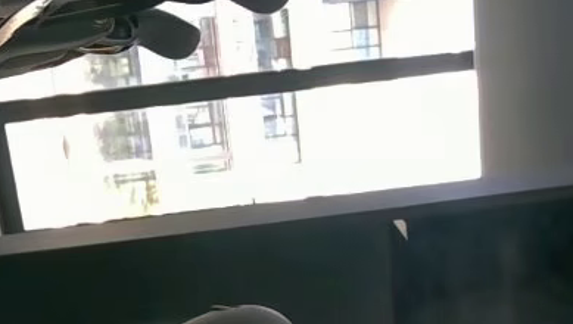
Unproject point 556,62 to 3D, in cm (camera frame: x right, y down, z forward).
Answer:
(82.9, -30.8, 201.0)

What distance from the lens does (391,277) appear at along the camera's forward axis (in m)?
0.347

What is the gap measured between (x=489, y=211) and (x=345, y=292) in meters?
0.089

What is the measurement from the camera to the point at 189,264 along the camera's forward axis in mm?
336

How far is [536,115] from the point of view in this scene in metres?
2.023

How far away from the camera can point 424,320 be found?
354mm

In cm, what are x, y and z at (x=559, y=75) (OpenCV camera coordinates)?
(84.0, -26.7, 201.5)

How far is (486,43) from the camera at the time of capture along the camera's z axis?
78.55 inches

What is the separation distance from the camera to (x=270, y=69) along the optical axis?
214.1 cm

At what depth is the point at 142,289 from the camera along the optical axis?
337mm

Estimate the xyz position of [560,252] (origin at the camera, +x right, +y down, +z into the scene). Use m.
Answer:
(0.150, 0.050, 0.358)

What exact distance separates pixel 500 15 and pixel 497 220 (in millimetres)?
1793

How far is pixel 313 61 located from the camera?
7.068 ft

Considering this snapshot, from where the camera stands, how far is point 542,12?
199.5 centimetres

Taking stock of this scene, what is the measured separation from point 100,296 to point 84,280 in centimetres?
1.2
